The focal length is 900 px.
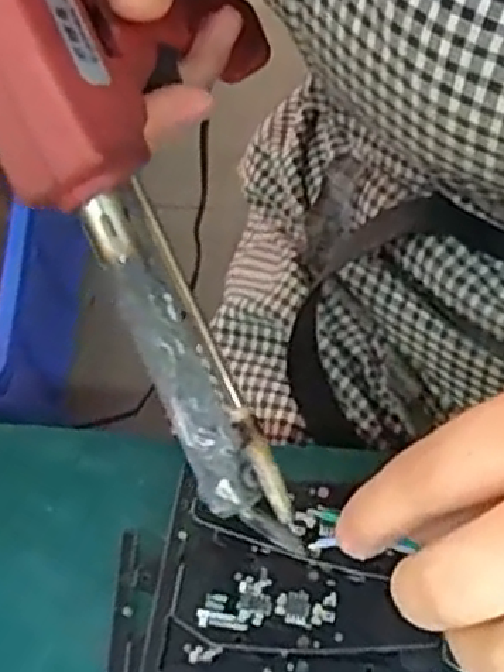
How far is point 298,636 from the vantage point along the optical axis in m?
0.236

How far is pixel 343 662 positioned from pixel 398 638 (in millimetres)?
15

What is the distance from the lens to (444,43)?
211 mm

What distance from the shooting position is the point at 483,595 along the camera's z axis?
7.38 inches

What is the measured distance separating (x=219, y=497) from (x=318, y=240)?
0.193 metres

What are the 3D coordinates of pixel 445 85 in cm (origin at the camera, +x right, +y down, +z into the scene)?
(4.8, -6.3, 21.7)

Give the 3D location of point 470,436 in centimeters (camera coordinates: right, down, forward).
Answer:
(4.8, 2.2, 20.0)

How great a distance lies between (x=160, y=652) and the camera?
0.779 feet

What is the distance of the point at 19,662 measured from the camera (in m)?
0.245

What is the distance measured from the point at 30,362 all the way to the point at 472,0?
757 mm

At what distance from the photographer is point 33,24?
0.205m

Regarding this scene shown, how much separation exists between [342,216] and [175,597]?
0.191 metres

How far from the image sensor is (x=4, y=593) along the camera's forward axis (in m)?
0.254

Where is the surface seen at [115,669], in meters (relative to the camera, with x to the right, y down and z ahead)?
(-0.035, 0.084, 0.241)

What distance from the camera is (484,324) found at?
1.075ft

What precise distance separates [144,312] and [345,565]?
0.290 feet

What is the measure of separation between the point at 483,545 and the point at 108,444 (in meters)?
0.125

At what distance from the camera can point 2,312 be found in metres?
0.827
